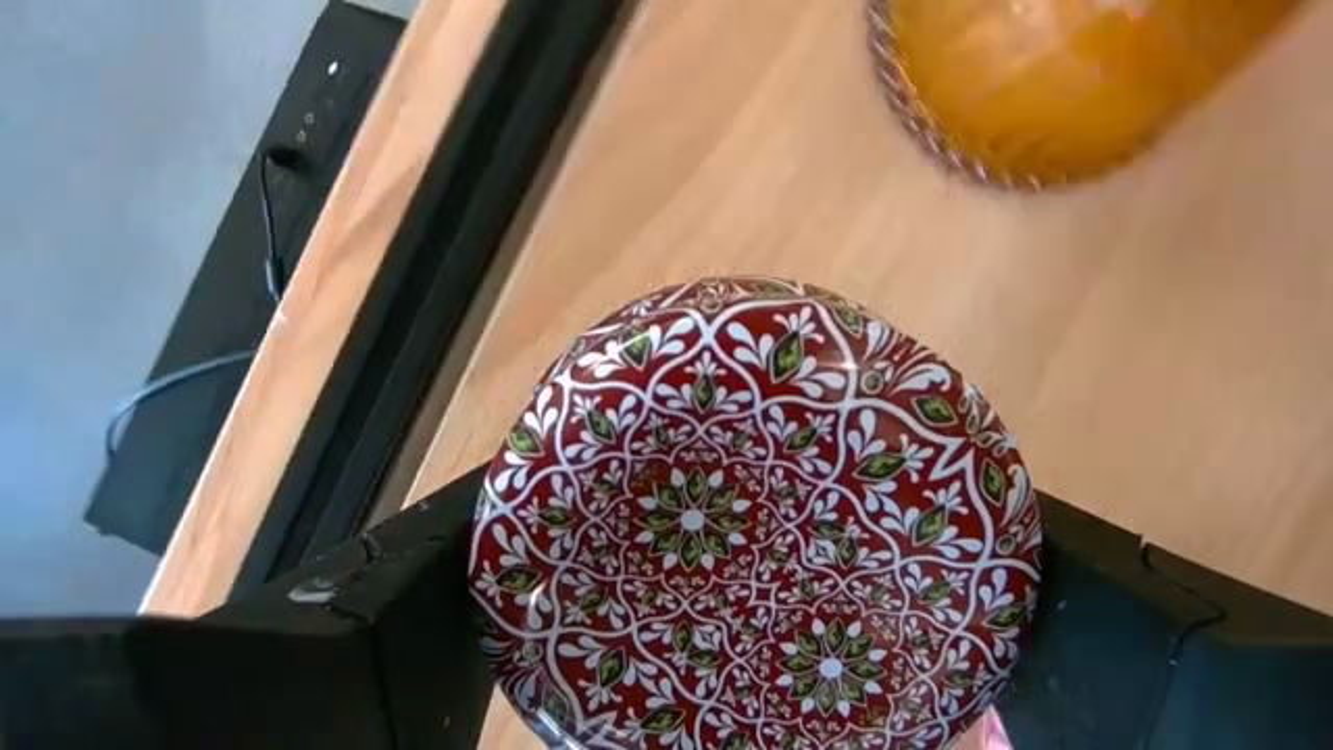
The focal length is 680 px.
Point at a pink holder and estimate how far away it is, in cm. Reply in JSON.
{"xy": [761, 511], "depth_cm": 7.3}
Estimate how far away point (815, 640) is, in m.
0.076
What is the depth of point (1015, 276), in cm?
13.4
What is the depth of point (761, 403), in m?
0.070
